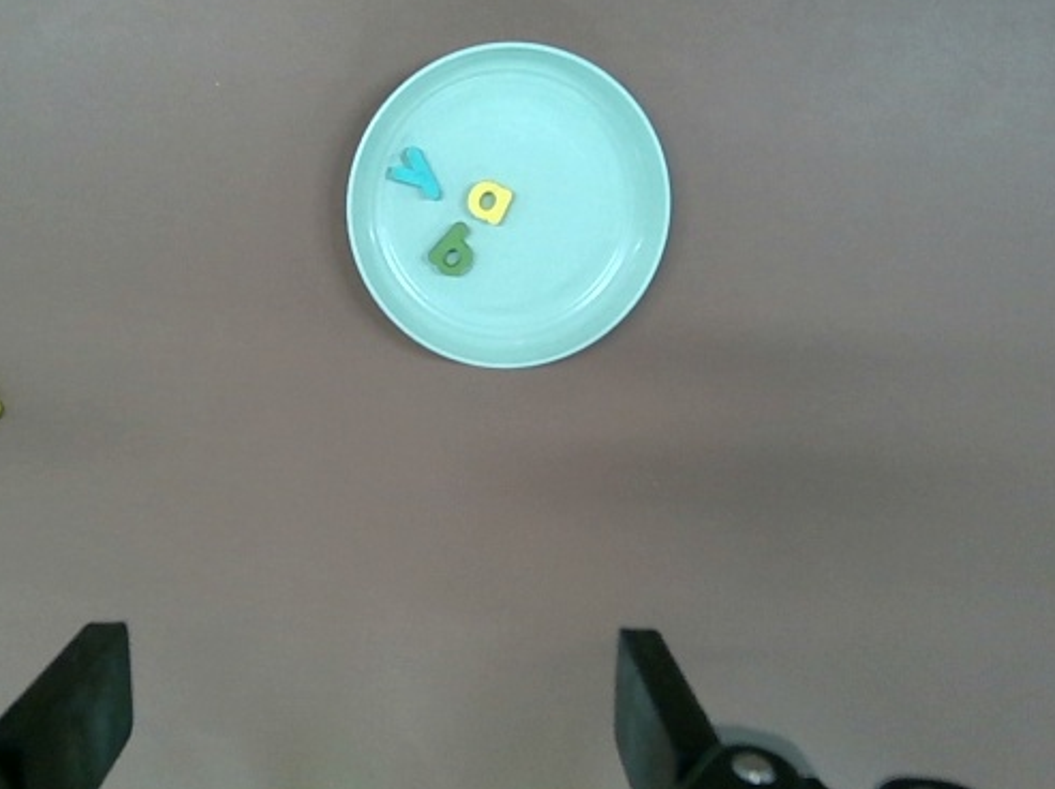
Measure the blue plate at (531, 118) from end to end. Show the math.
Physical size ≈ 19.8 cm
Opposite edges: (508, 43), (508, 366)
Size in pixels = 366 - 43 = 323 px
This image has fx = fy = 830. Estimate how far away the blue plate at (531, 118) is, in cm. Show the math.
Distance = focal length * physical size / size in pixels = 830 * 19.8 / 323 = 50.9 cm
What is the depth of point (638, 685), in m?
0.13
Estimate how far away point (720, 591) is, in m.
0.60
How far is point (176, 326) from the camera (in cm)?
55.1
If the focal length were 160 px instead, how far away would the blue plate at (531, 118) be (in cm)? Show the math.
Distance = focal length * physical size / size in pixels = 160 * 19.8 / 323 = 9.8 cm
